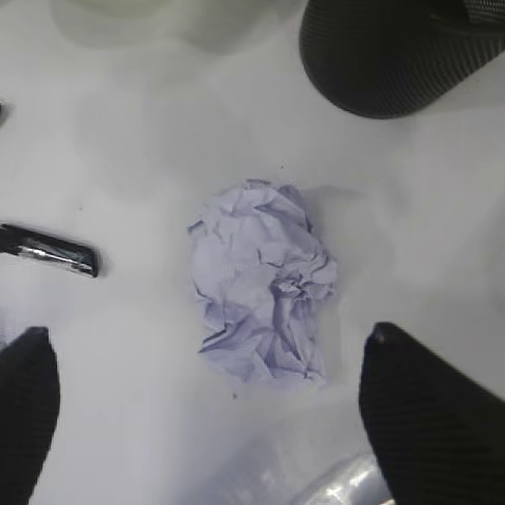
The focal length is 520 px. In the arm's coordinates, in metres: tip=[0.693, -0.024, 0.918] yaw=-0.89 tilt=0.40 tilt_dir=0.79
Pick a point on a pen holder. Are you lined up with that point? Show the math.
Pen holder: at (400, 55)
Where the gripper would land: (212, 286)
Error right in the picture ≈ 0.066 m
Error up in the picture ≈ 0.085 m
Picture right, in the arm's axes = (cos(yaw), sin(yaw)) = (cos(-0.89), sin(-0.89)) = (0.629, -0.777)
Picture up, in the arm's axes = (-sin(yaw), cos(yaw)) = (0.777, 0.629)
Move = error right · picture right + error up · picture up = 0.066 · (0.629, -0.777) + 0.085 · (0.777, 0.629) = (0.108, 0.002) m
Target = tip + move = (0.693, -0.024) + (0.108, 0.002) = (0.801, -0.022) m
Distance to move = √(0.108² + 0.002²) = 0.108 m
Lined up (within 0.02 m)? 0.108 ≥ 0.02, so no
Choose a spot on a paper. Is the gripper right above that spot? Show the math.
Paper: at (266, 283)
Where the gripper would land: (212, 286)
Error right in the picture ≈ 0.021 m
Error up in the picture ≈ 0.002 m
Picture right, in the arm's axes = (cos(yaw), sin(yaw)) = (cos(-0.89), sin(-0.89)) = (0.629, -0.777)
Picture up, in the arm's axes = (-sin(yaw), cos(yaw)) = (0.777, 0.629)
Move = error right · picture right + error up · picture up = 0.021 · (0.629, -0.777) + 0.002 · (0.777, 0.629) = (0.015, -0.015) m
Target = tip + move = (0.693, -0.024) + (0.015, -0.015) = (0.708, -0.039) m
Distance to move = √(0.015² + (-0.015)²) = 0.021 m
Lined up (within 0.02 m)? 0.021 ≥ 0.02, so no
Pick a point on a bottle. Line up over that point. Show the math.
Bottle: at (347, 484)
Where the gripper would land: (212, 286)
Error right in the picture ≈ 0.062 m
Error up in the picture ≈ -0.095 m
Picture right, in the arm's axes = (cos(yaw), sin(yaw)) = (cos(-0.89), sin(-0.89)) = (0.629, -0.777)
Picture up, in the arm's axes = (-sin(yaw), cos(yaw)) = (0.777, 0.629)
Move = error right · picture right + error up · picture up = 0.062 · (0.629, -0.777) + (-0.095) · (0.777, 0.629) = (-0.035, -0.108) m
Target = tip + move = (0.693, -0.024) + (-0.035, -0.108) = (0.658, -0.132) m
Distance to move = √((-0.035)² + (-0.108)²) = 0.114 m
Already lined up (within 0.02 m)? 0.114 ≥ 0.02, so no
